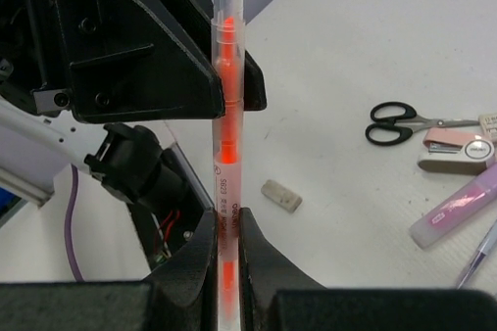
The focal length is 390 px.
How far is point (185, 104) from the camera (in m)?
0.129
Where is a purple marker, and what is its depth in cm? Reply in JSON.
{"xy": [471, 201], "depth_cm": 34.1}
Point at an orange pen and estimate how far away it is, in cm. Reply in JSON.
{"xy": [225, 167], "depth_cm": 13.0}
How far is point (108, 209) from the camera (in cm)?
64.9
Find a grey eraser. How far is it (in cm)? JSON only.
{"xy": [283, 197], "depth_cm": 46.1}
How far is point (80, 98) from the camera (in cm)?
15.6
